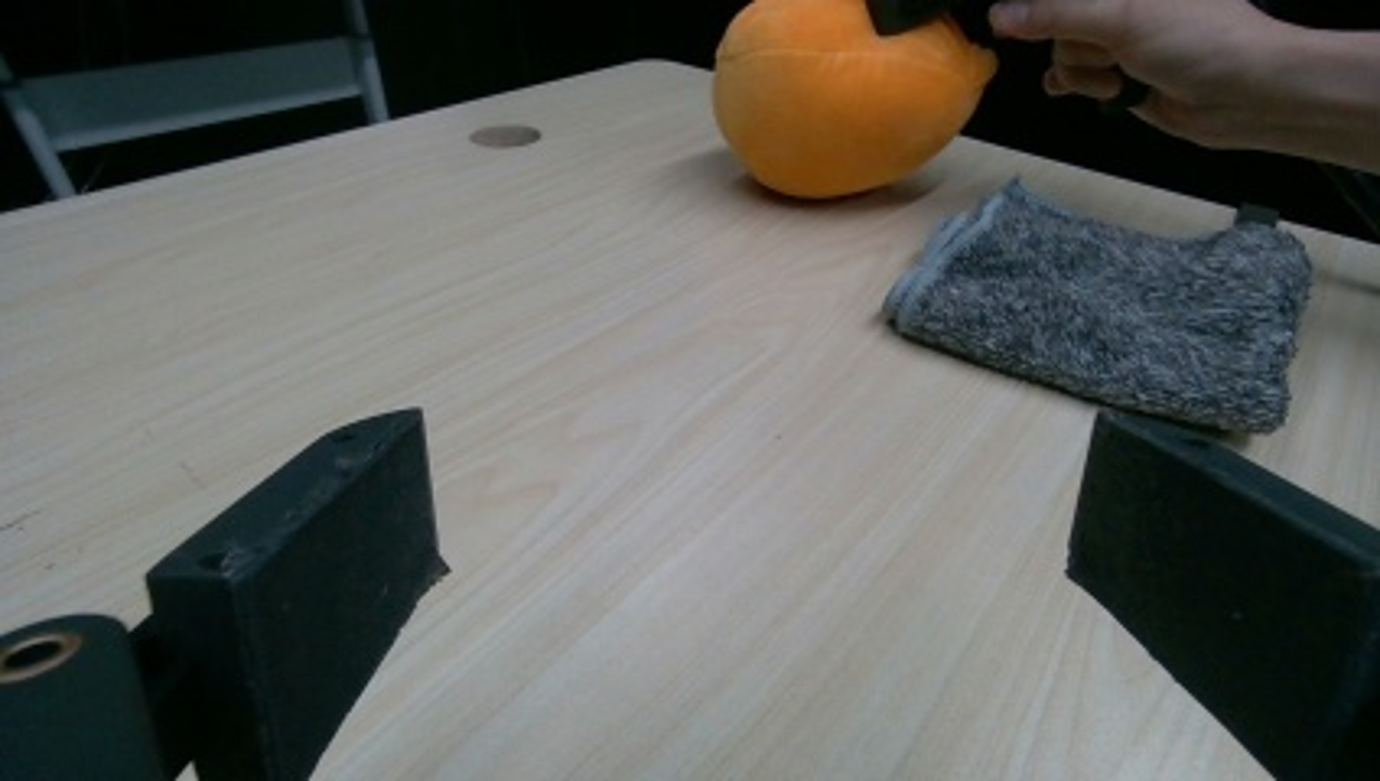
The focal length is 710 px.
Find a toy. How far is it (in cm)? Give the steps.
Pixel: (847, 95)
Endpoints: (714, 99), (978, 99)
Size in the image = 978 - 714 = 264 px
Actual size: about 14.6 cm
Depth = focal length * actual size / size in the image = 710 * 14.6 / 264 = 39.3 cm
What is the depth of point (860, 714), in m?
0.178
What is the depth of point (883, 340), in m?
0.311
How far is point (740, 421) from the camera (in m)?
0.264
